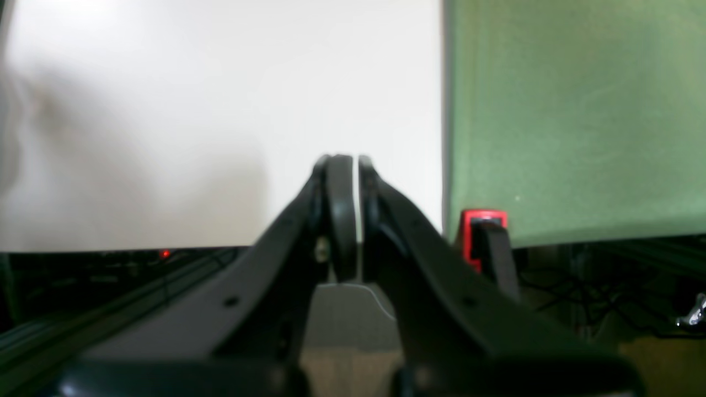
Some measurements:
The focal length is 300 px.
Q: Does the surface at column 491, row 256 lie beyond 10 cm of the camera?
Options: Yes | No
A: Yes
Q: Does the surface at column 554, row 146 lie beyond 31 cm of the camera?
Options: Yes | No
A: No
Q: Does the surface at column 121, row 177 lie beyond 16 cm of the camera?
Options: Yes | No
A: Yes
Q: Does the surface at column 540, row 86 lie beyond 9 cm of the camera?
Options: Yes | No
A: Yes
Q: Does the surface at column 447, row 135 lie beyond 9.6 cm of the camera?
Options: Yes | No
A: Yes
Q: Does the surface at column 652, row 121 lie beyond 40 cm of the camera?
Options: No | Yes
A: No
